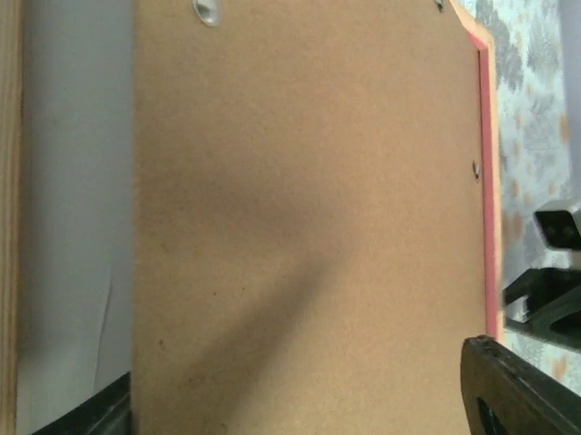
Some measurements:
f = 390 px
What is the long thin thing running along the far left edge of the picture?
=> A strip of light wood
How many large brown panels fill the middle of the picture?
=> One
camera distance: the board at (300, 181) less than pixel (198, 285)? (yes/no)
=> no
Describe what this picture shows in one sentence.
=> A close view from a gripper camera of a plain brown board with small metal fasteners near its edges, with dark gripper parts at the bottom and a speckled surface at the upper right.
